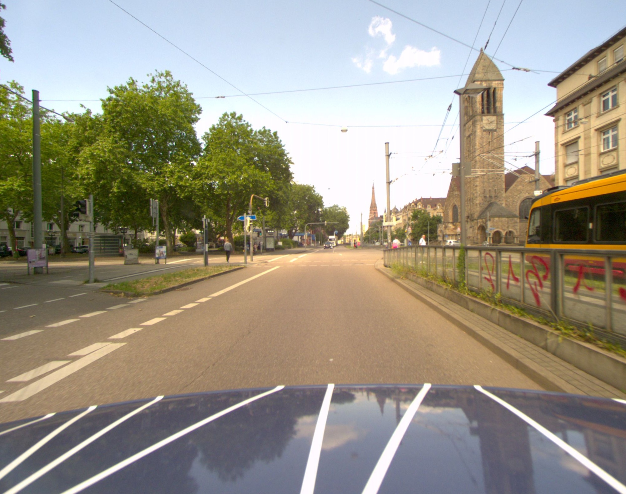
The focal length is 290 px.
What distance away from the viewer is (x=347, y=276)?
12902 millimetres

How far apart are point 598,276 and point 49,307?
11.5 metres

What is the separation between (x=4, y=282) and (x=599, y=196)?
23.1 m

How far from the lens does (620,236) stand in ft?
32.2

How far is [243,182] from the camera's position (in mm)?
31635

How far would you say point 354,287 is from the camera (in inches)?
394

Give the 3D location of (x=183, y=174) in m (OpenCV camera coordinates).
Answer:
(-14.48, -8.21, 33.16)

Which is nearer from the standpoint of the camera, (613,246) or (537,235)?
(613,246)

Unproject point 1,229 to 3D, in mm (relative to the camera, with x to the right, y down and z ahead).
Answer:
(-58560, -3309, 57921)

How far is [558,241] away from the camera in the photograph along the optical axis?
1014 cm

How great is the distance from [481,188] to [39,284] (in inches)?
3059

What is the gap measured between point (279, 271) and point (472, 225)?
228ft

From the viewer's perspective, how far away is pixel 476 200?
223 ft

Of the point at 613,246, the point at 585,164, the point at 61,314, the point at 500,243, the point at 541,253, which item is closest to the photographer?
the point at 61,314

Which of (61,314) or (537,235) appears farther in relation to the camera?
(537,235)

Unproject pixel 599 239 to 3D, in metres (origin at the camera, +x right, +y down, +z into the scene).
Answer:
(9.02, -0.23, 8.38)

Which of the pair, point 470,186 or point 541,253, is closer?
point 541,253

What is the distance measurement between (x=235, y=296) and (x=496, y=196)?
7643 cm

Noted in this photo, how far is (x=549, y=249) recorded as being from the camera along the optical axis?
10645mm

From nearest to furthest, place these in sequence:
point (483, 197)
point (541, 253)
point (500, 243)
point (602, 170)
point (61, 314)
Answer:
1. point (61, 314)
2. point (541, 253)
3. point (602, 170)
4. point (500, 243)
5. point (483, 197)

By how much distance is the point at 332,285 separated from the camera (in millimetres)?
10588

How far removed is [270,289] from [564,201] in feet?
36.7

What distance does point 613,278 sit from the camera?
248 cm
